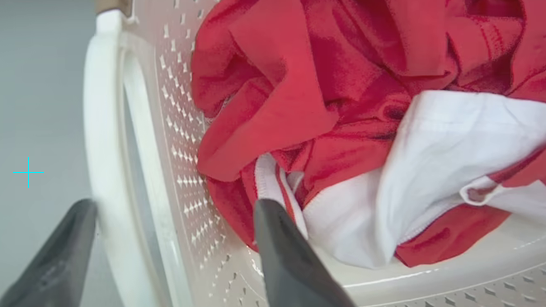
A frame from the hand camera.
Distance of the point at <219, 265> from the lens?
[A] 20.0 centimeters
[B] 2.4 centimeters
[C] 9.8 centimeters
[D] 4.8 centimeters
A
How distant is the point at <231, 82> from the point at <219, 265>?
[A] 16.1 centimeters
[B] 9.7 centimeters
B
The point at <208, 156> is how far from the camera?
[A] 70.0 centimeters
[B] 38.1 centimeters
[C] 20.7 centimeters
C
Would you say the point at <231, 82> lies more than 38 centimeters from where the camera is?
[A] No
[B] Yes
A
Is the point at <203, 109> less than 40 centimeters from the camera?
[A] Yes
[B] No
A
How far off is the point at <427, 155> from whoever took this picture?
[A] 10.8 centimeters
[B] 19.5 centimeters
B
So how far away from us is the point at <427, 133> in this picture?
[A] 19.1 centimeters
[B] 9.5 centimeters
A
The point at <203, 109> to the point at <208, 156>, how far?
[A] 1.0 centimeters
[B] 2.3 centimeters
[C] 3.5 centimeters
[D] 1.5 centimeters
C
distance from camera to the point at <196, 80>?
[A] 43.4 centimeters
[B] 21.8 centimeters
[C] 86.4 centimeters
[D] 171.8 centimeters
B
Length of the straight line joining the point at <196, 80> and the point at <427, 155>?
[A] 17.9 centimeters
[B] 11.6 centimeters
B
